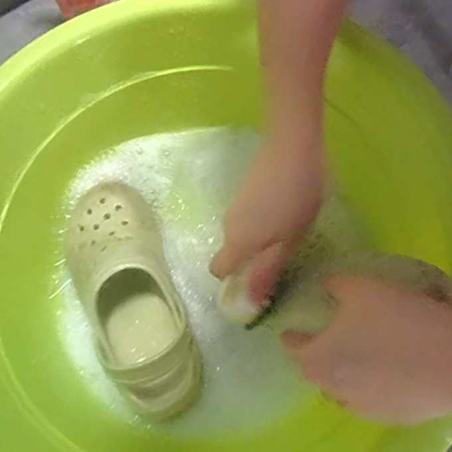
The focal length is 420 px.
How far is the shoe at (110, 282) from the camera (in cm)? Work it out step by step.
Edges: (93, 187), (170, 419)
True span across the view ~ 25.0 cm
Span in pixels = sqrt((170 - 93)**2 + (419 - 187)**2) = 244 px
Depth = focal length * true span / span in pixels = 420 * 25.0 / 244 = 43.0 cm
